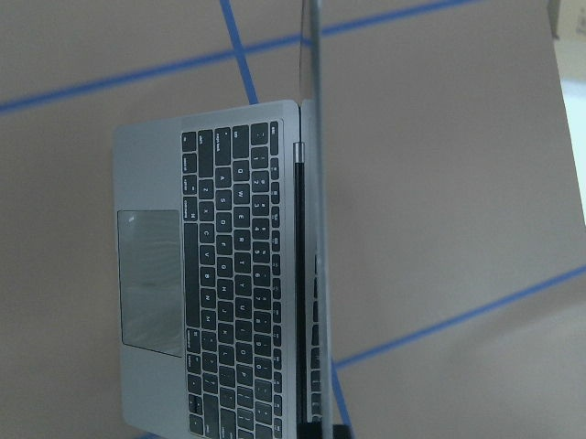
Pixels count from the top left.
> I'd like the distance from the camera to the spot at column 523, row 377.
58.9 cm
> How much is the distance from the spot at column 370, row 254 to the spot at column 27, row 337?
39.2 cm
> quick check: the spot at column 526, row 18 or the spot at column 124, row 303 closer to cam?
the spot at column 124, row 303
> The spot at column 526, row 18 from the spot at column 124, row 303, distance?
58.1 cm
